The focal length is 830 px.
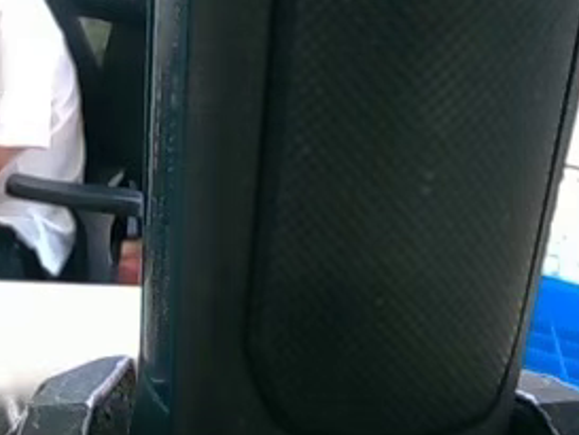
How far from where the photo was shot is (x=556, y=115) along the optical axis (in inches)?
2.56

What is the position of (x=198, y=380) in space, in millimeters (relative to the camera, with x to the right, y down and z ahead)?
(-7, 13, 67)

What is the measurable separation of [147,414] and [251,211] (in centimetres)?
2.4

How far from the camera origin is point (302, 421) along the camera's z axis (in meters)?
0.066

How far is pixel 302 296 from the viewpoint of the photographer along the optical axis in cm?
6.3

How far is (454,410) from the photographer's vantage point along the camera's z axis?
0.228 feet

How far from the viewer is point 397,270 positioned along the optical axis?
0.207ft

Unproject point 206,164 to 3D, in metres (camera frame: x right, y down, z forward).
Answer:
(-0.006, -0.004, 0.062)

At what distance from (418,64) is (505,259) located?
0.69 inches

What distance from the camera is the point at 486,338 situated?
6.9 centimetres

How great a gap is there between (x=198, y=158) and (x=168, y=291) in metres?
0.012

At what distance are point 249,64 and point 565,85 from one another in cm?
2.4

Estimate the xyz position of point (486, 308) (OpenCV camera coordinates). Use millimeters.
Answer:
(16, 7, 68)

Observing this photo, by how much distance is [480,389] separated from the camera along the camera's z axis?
0.231ft

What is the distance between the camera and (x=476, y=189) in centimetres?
6.4

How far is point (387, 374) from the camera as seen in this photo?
6.6 cm
